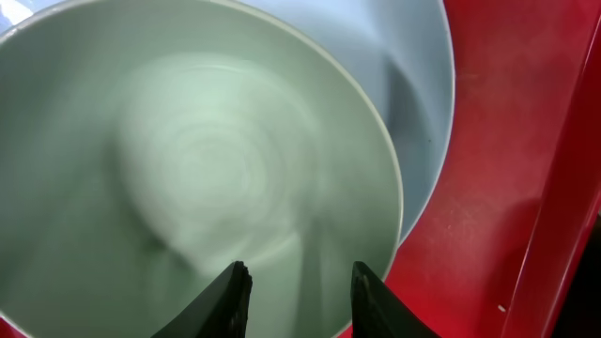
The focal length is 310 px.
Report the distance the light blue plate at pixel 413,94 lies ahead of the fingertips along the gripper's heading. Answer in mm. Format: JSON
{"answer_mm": 51}

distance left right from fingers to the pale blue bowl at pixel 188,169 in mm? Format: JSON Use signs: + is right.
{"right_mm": -47}

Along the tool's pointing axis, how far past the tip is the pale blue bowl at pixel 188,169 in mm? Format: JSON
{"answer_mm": 46}

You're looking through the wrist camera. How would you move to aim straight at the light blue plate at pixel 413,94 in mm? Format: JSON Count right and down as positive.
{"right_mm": 45, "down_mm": -46}

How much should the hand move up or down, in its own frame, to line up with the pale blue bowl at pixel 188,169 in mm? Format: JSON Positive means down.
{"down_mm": -15}

